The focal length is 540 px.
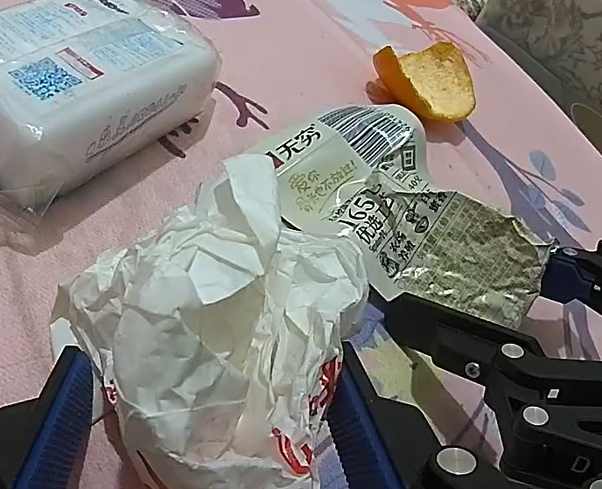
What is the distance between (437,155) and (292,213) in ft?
0.42

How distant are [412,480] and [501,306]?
13.1 cm

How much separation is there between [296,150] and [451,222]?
0.217 ft

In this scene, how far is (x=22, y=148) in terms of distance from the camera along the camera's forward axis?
0.12 meters

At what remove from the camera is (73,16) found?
16.2 cm

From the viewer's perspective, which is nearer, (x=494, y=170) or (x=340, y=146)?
(x=340, y=146)

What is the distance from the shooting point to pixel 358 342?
0.18 m

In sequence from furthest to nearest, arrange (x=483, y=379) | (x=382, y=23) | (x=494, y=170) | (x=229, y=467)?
1. (x=382, y=23)
2. (x=494, y=170)
3. (x=483, y=379)
4. (x=229, y=467)

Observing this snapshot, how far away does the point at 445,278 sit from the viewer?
19.6 cm

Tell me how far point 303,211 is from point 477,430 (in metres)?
0.10

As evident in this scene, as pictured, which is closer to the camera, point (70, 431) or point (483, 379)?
point (70, 431)

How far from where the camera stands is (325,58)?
0.31 m

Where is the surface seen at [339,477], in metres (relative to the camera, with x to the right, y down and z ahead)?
(0.013, 0.066, 0.143)

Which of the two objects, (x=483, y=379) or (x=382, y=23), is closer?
(x=483, y=379)

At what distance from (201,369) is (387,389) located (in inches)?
3.71

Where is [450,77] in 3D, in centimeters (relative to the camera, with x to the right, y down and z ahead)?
(10.2, -10.9, 33.7)

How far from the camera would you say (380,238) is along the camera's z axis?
0.643 ft

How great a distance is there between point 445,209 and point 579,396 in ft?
0.29

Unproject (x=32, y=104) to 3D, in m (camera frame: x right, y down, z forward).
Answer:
(-0.071, -0.038, 0.128)

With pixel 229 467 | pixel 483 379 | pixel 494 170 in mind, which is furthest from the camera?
pixel 494 170

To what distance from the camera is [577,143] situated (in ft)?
1.47

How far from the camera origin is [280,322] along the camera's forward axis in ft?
0.34

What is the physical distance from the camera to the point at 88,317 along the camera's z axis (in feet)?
0.35
